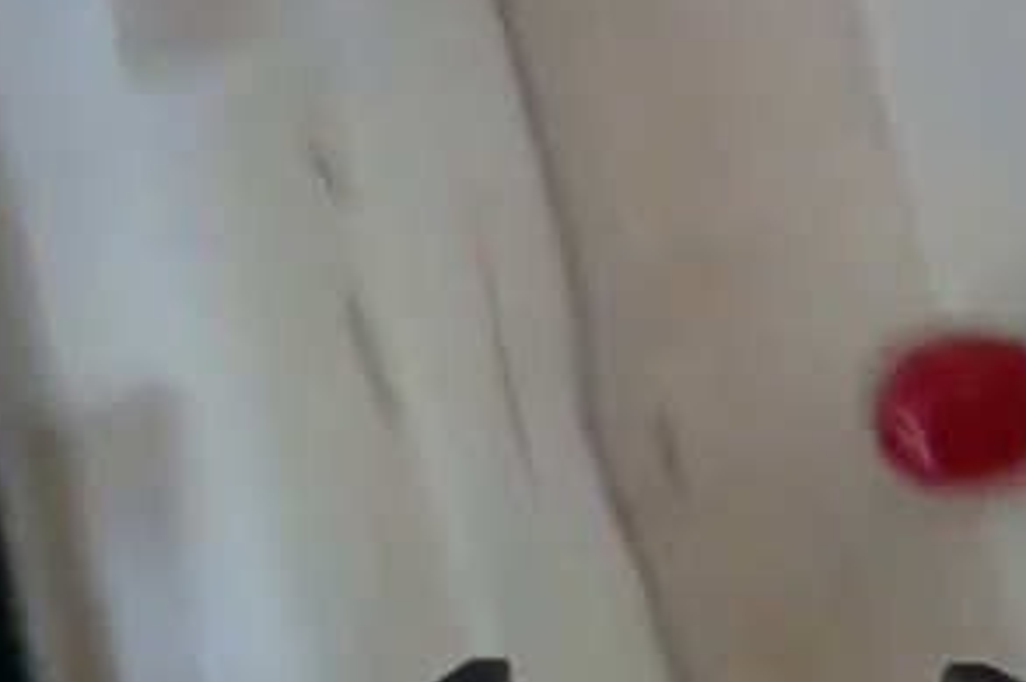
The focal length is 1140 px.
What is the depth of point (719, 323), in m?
0.177
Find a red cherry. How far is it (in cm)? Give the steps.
Location: (961, 396)
Edge pixels: (964, 334), (964, 487)
Size in pixels = 487 − 334 = 153 px
True size ≈ 2.0 cm
Distance = focal length × true size ÷ size in pixels = 1140 × 2.0 ÷ 153 = 14.9 cm
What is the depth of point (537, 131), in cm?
18.6
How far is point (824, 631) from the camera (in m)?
0.175
